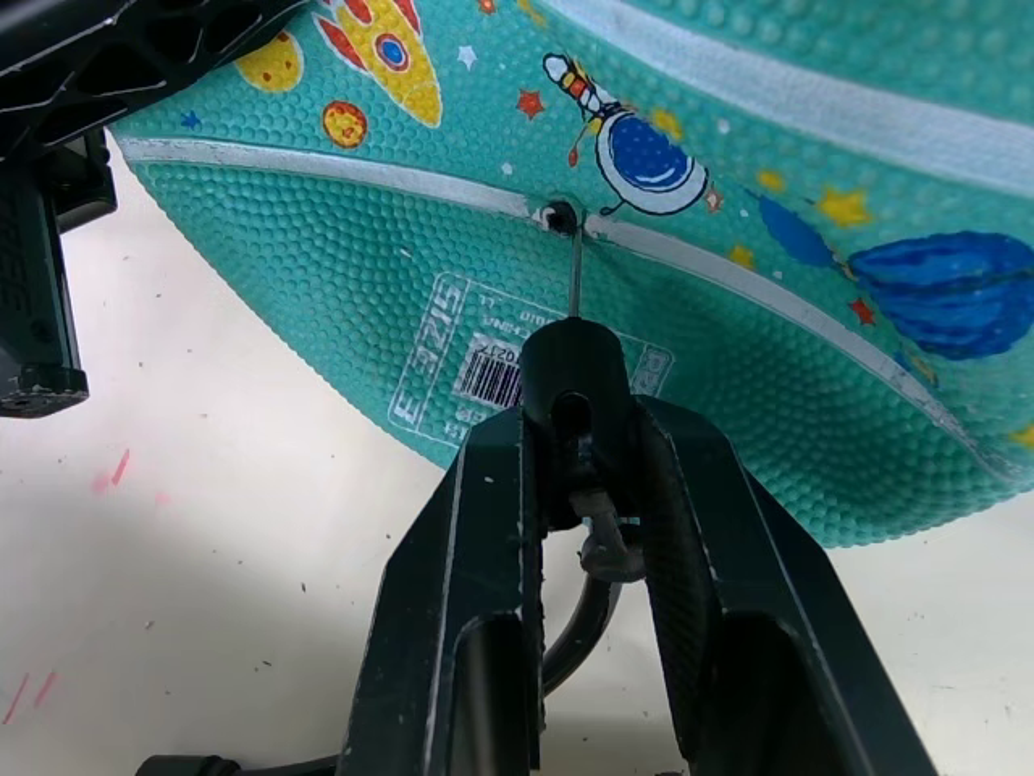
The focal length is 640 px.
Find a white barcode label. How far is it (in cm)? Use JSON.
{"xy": [490, 372], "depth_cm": 12.6}
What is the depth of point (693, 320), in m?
0.112
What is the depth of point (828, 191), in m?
0.060
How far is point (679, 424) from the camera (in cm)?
8.7
